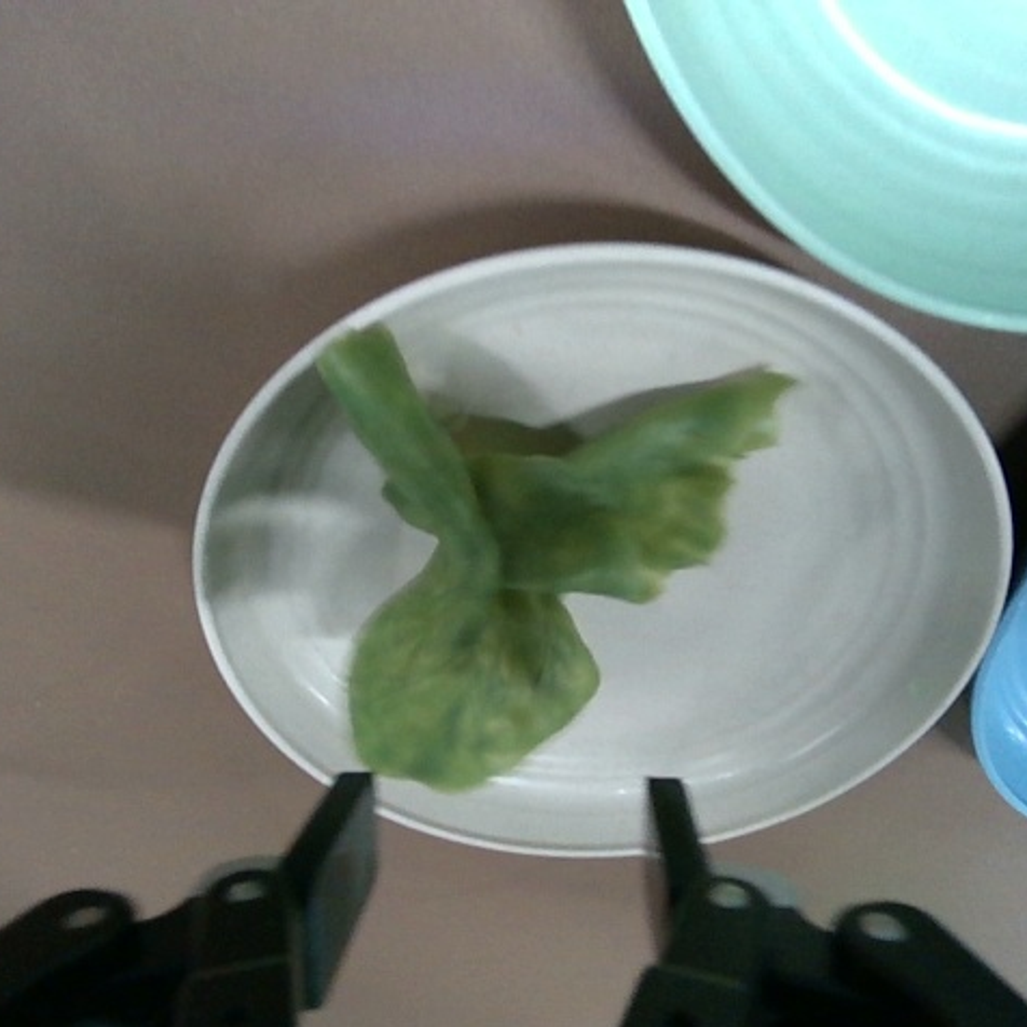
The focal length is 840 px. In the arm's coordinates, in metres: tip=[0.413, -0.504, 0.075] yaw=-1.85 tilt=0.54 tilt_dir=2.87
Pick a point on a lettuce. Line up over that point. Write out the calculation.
Lettuce: at (490, 583)
Where the gripper would land: (513, 717)
Gap right in the image ≈ -0.002 m
Gap up in the image ≈ 0.034 m
Image right, in the arm's axes = (cos(yaw), sin(yaw)) = (cos(-1.85), sin(-1.85)) = (-0.276, -0.961)
Image up, in the arm's axes = (-sin(yaw), cos(yaw)) = (0.961, -0.276)
Move = gap right × image right + gap up × image up = -0.002 × (-0.276, -0.961) + 0.034 × (0.961, -0.276) = (0.033, -0.007) m
Target = tip + move = (0.413, -0.504) + (0.033, -0.007) = (0.446, -0.511) m
Length of the move = √(0.033² + (-0.007)²) = 0.034 m
Lined up before moving (within 0.02 m)? 0.034 ≥ 0.02, so no
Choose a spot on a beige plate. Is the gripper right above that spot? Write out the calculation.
Beige plate: at (857, 583)
Where the gripper would land: (513, 717)
Gap right in the image ≈ 0.087 m
Gap up in the image ≈ 0.010 m
Image right, in the arm's axes = (cos(yaw), sin(yaw)) = (cos(-1.85), sin(-1.85)) = (-0.276, -0.961)
Image up, in the arm's axes = (-sin(yaw), cos(yaw)) = (0.961, -0.276)
Move = gap right × image right + gap up × image up = 0.087 × (-0.276, -0.961) + 0.010 × (0.961, -0.276) = (-0.014, -0.086) m
Target = tip + move = (0.413, -0.504) + (-0.014, -0.086) = (0.399, -0.590) m
Length of the move = √((-0.014)² + (-0.086)²) = 0.087 m
Lined up (within 0.02 m)? 0.087 ≥ 0.02, so no
